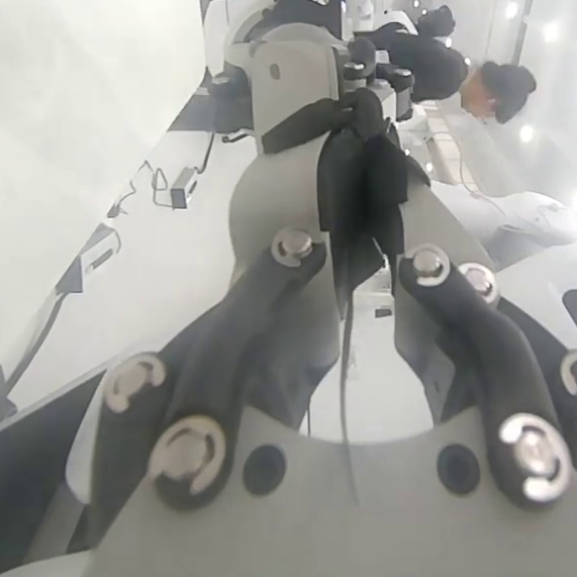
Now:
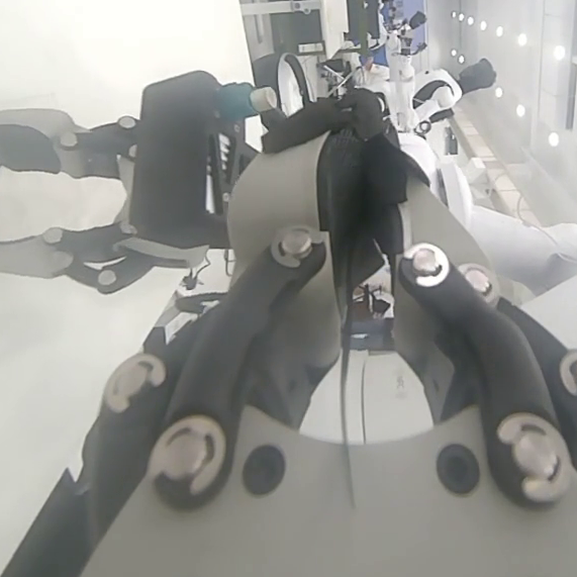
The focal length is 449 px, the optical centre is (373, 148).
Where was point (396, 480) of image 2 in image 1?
on the gripper
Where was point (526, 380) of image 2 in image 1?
on the gripper
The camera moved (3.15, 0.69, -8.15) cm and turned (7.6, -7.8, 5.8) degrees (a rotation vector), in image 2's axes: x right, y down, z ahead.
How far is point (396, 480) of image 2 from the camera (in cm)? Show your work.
In image 1: it moves with the camera, so can't triangulate
Depth ≈ 5.9 cm
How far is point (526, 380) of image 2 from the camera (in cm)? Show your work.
In image 1: it moves with the camera, so can't triangulate
Depth ≈ 6.9 cm
